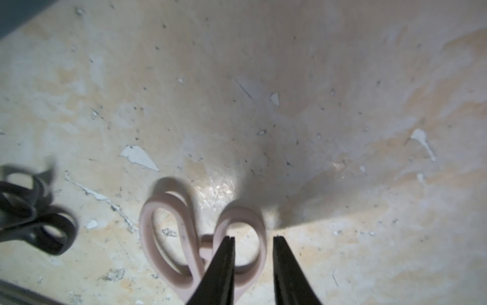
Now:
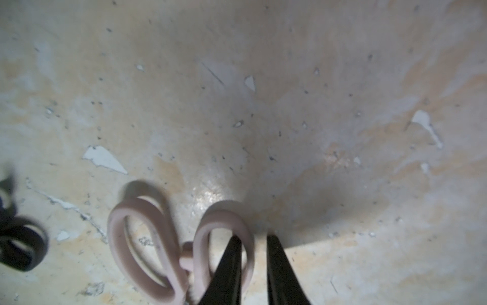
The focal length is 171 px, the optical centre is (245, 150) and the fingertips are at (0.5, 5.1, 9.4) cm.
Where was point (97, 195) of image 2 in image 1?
[128, 188]
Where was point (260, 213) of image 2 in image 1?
[274, 211]
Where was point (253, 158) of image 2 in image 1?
[272, 163]
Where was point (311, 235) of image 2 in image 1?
[317, 232]
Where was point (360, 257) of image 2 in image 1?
[360, 254]
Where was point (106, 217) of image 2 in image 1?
[137, 209]
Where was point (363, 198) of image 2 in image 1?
[366, 201]
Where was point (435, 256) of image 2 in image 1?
[426, 255]
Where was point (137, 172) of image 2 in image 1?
[168, 170]
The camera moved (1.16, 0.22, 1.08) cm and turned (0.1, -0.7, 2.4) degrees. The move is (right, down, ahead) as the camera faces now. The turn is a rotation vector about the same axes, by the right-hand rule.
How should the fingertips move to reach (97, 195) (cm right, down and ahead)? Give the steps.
In image 1: (128, 188)
Lens distortion: small
With the camera's turn undone = (128, 188) rotated by (-0.1, 0.7, -2.4) degrees = (133, 193)
Parallax in x = 133 - 97 = 36 px
Pixels from centre = 133 - 245 = -112 px
Depth = (focal length * move right - pixels from centre * move ahead) / parallax = (171 * 1.16 - (-112) * 1.08) / 36 = (198.36 - (-120.96)) / 36 = 319.32 / 36 = 8.9 cm
Right of the camera = (x - centre x) * depth / focal length = (97 - 245) * 8.9 / 171 = -7.7 cm
Down from the camera = (y - centre y) * depth / focal length = (195 - 150) * 8.9 / 171 = 2.3 cm
Offset = (right, down, depth) - fingertips = (-7.7, 2.3, 8.9) - (0.5, 5.1, 9.4) = (-8.2, -2.8, -0.5) cm
Would the fingertips close on that exact spot? no
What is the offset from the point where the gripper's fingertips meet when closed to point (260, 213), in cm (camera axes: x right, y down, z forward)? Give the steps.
In image 1: (274, 211)
Lens distortion: small
With the camera's turn undone = (274, 211) rotated by (-0.1, 0.7, -2.4) degrees = (279, 210)
Parallax in x = 279 - 260 = 19 px
Pixels from centre = 279 - 245 = 34 px
Depth = (focal length * move right - pixels from centre * move ahead) / parallax = (171 * 1.16 - 34 * 1.08) / 19 = (198.36 - 36.72) / 19 = 161.64 / 19 = 8.5 cm
Right of the camera: about 0.7 cm
Down from the camera: about 2.9 cm
Offset = (right, down, depth) - fingertips = (0.7, 2.9, 8.5) - (0.5, 5.1, 9.4) = (0.2, -2.2, -0.9) cm
Would the fingertips close on that exact spot? no
